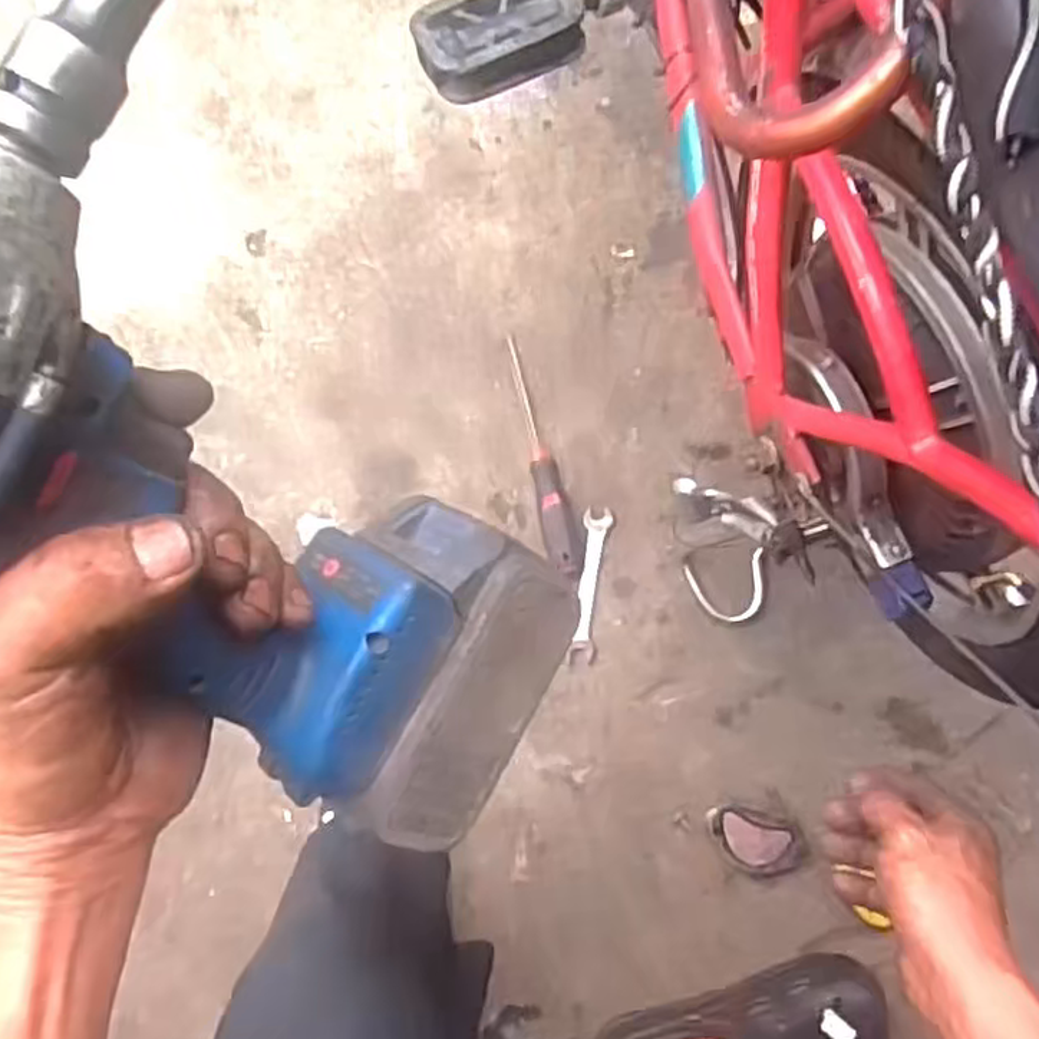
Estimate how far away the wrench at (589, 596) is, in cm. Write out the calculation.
Edge pixels: (600, 509), (584, 665)
Actual size parallel to the image plane: about 14.3 cm
Size in pixels = sqrt((600 - 584)^2 + (665 - 509)^2) = 157 px
Focal length: about 920 px
Distance from the camera = focal length * actual size / size in pixels = 920 * 14.3 / 157 = 83.8 cm
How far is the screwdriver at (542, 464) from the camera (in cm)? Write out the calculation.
Edge pixels: (514, 339), (559, 567)
Actual size parallel to the image plane: about 21.5 cm
Size in pixels = sqrt((559 - 514)^2 + (567 - 339)^2) = 232 px
Distance from the camera = focal length * actual size / size in pixels = 920 * 21.5 / 232 = 85.3 cm
